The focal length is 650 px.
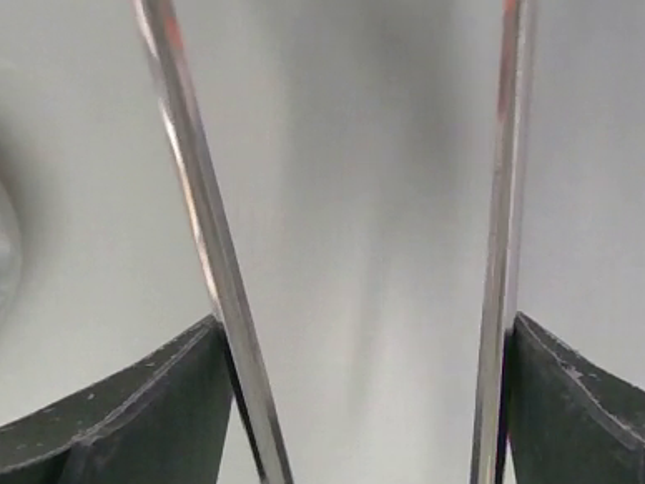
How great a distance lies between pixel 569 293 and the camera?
20.4 centimetres

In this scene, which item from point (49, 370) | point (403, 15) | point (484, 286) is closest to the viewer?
point (403, 15)

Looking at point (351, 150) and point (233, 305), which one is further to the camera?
point (233, 305)

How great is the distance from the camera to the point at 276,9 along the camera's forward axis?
178mm

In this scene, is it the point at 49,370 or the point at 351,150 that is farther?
the point at 49,370

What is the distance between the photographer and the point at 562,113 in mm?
181

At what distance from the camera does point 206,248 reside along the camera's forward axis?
0.209 meters

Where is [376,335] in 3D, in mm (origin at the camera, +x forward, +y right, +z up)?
(216, 18, -31)

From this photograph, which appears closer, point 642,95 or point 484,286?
point 642,95

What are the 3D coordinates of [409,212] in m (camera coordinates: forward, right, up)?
(0.198, 0.027, 0.009)

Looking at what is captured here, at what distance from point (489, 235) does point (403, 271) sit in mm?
30

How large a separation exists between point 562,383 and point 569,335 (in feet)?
0.396

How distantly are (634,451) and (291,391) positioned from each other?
16.6 centimetres

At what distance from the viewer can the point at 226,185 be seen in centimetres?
20.0

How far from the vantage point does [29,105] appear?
7.73 inches

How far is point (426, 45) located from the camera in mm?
178

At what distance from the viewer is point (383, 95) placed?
0.606 ft

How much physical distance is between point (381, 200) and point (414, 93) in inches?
1.32

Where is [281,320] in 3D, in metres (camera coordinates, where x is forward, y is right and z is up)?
(0.217, -0.013, -0.026)

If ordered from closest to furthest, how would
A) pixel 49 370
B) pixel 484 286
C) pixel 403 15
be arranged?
pixel 403 15 → pixel 484 286 → pixel 49 370

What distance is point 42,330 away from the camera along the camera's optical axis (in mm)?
227

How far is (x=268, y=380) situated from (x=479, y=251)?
8.5 cm

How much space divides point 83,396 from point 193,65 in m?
0.115
